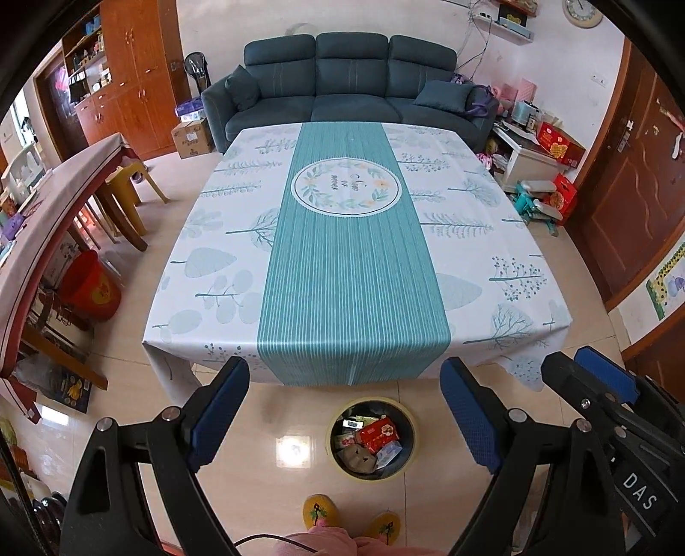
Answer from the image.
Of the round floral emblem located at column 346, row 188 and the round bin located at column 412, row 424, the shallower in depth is the round floral emblem.
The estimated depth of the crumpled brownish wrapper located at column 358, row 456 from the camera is 0.617 metres.
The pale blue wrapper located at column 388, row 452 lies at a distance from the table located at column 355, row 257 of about 0.599 metres.
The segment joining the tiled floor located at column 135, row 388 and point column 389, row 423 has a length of 1.038 metres.
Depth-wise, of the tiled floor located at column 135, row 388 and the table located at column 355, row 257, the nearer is the table.
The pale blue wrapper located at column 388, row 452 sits 0.644 metres from the camera.
